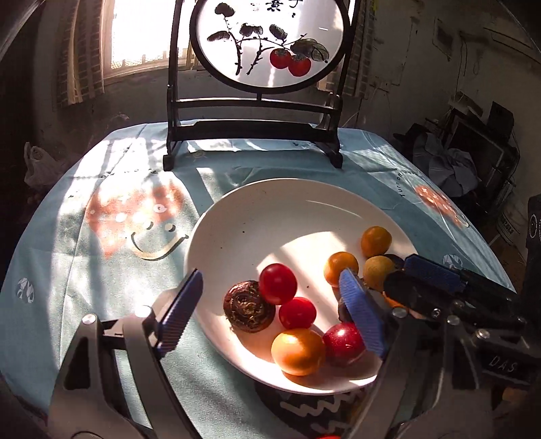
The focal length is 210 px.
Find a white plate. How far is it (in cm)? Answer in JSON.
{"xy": [237, 216], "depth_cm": 24.4}
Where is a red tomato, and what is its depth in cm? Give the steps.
Location: (278, 283)
Edges: (258, 284), (297, 284)
Span in pixels = 297 - 258 = 39 px
Real span ≈ 2.8 cm
Distance from the camera = focal length × real span / span in pixels = 210 × 2.8 / 39 = 15.1 cm
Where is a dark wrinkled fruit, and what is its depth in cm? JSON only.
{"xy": [249, 309], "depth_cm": 14.9}
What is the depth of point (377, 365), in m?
0.122
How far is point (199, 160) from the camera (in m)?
0.356
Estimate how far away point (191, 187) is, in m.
0.286
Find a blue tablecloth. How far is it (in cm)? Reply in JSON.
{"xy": [101, 270], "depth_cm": 16.6}
